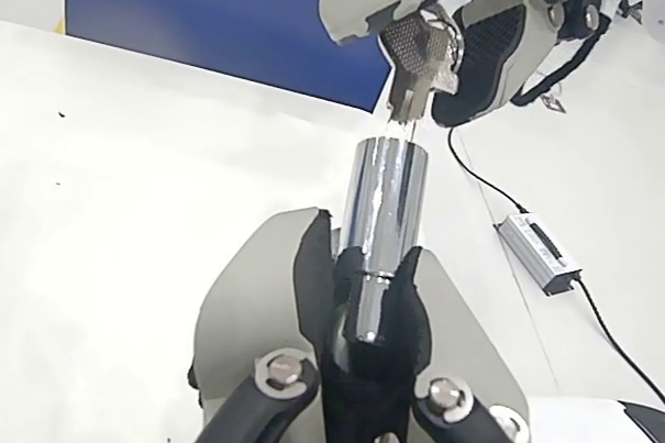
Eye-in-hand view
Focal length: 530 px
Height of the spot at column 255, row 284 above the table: 9.9 in
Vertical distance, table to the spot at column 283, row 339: 9.9 in
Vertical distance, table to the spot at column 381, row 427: 9.2 in
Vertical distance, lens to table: 13.1 in
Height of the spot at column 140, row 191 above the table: 0.0 in
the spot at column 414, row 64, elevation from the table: 11.1 in
